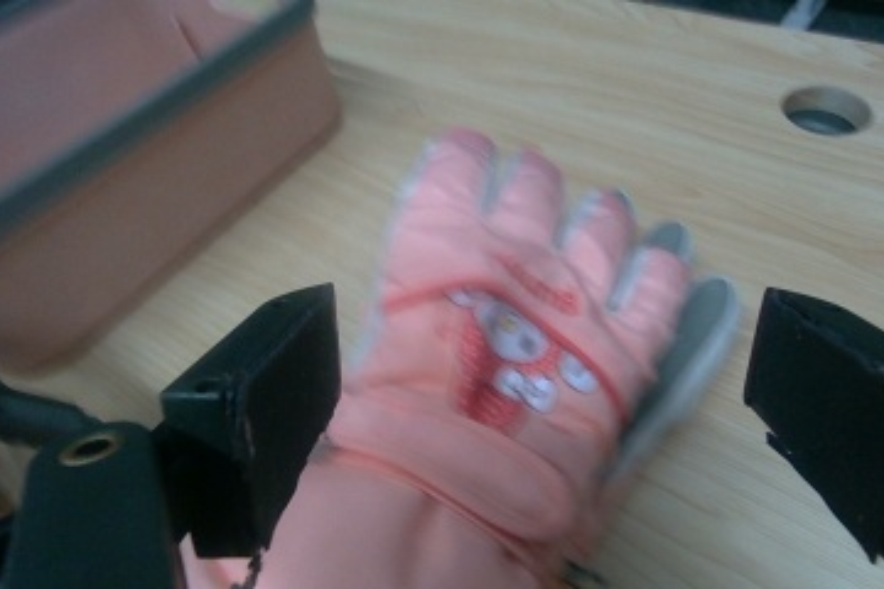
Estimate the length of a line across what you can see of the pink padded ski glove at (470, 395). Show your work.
Real span: about 8.0 cm
Edges: (365, 356), (613, 449)
Apparent span = sqrt((613 - 365)^2 + (449 - 356)^2) = 265 px
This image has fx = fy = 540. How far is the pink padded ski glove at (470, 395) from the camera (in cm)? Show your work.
Distance from the camera = focal length * real span / apparent span = 540 * 8.0 / 265 = 16.3 cm
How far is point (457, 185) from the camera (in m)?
0.183
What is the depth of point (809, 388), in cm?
7.9
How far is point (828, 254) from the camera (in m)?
0.260
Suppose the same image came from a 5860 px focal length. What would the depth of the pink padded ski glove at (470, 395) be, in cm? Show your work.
Distance from the camera = focal length * real span / apparent span = 5860 * 8.0 / 265 = 176.9 cm
